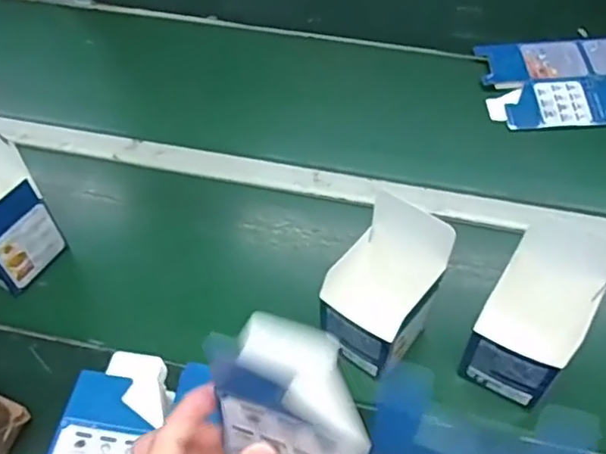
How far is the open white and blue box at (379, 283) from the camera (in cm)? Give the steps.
Endpoints: (431, 214), (341, 354)
True span ≈ 15.8 cm
Span in pixels = √((431 − 341)² + (354 − 214)²) = 166 px
Focal length ≈ 600 px
Distance = focal length × true span / span in pixels = 600 × 15.8 / 166 = 57.1 cm
